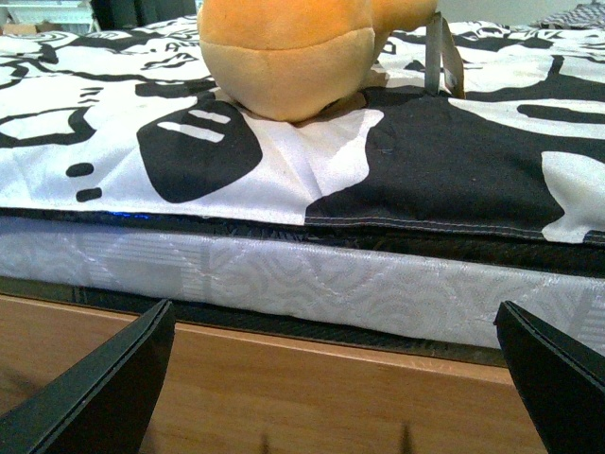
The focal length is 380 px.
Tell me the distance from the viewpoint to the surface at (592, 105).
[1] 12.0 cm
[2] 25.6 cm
[2]
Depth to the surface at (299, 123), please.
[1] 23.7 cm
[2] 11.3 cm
[1]
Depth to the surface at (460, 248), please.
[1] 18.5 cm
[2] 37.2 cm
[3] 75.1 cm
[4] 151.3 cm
[1]
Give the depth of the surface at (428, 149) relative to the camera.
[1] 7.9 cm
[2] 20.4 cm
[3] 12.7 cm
[2]
